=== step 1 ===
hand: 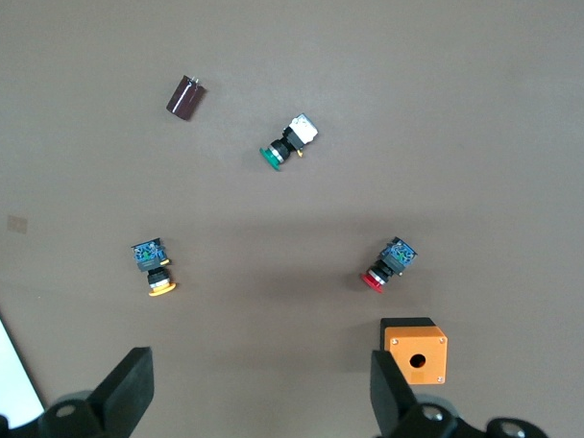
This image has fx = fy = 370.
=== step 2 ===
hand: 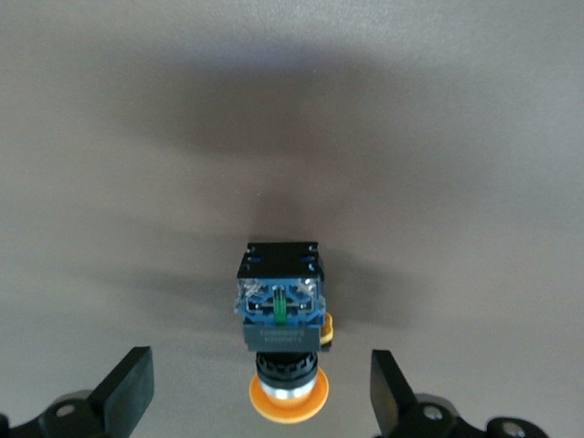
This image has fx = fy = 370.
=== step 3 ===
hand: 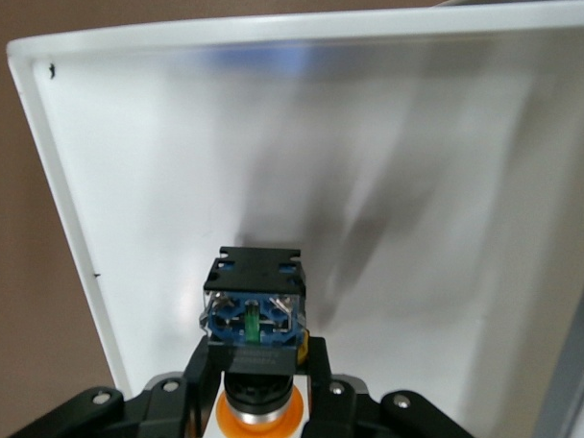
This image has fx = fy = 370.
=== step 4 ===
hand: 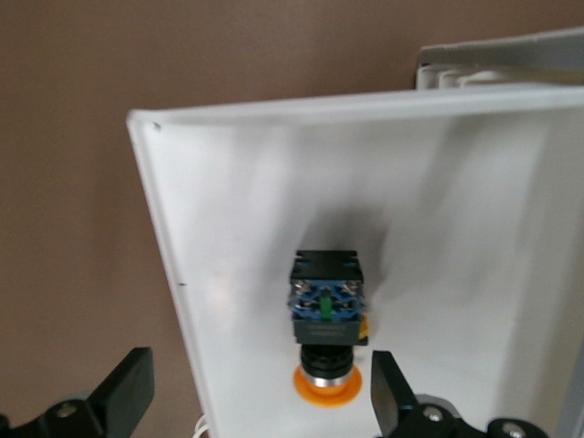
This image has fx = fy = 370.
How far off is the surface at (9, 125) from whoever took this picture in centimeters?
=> 39.2 centimeters
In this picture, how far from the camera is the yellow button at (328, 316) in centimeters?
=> 18.8 centimeters
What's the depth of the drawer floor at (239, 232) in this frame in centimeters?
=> 20.8 centimeters
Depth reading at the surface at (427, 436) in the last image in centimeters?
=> 9.5 centimeters
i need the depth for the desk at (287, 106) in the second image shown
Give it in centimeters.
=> 14.1 centimeters
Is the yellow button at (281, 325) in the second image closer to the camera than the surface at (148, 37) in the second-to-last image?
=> no
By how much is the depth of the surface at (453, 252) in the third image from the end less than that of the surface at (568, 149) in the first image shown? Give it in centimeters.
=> 34.8 centimeters
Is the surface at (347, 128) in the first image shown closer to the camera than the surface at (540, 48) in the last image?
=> no
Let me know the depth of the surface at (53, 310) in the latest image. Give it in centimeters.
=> 49.1 centimeters
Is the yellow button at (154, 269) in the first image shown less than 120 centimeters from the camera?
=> yes
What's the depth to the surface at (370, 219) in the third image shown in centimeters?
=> 16.1 centimeters
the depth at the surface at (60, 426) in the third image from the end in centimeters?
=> 9.8 centimeters
